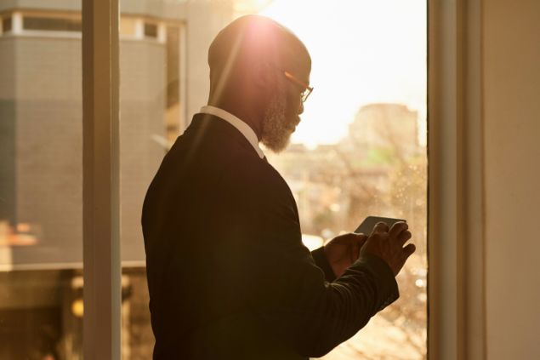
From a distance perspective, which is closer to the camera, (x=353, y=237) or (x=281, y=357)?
(x=281, y=357)

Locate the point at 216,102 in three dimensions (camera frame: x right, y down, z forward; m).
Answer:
(-0.11, -0.15, 1.17)

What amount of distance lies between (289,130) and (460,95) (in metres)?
0.78

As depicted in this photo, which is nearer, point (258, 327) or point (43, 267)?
point (258, 327)

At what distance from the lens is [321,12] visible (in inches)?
71.7

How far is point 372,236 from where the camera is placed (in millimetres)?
1156

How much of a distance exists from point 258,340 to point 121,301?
27.2 inches

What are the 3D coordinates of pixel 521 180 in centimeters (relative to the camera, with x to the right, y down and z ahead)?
(71, 0, 166)

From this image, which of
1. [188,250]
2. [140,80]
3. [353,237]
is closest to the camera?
[188,250]

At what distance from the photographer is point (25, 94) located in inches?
61.5

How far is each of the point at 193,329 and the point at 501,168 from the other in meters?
1.09

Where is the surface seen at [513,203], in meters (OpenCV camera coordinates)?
(0.69, 0.07, 1.68)

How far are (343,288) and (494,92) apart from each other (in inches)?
38.6

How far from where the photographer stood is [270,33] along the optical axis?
47.5 inches

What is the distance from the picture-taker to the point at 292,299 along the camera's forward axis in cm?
98

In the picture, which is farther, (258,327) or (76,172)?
(76,172)

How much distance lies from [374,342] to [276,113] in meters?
1.01

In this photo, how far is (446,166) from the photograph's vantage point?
184cm

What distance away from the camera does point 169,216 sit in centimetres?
106

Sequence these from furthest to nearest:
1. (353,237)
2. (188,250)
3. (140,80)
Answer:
(140,80)
(353,237)
(188,250)

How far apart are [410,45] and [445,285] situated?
771 mm

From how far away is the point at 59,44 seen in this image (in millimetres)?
1566

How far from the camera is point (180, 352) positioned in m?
1.06
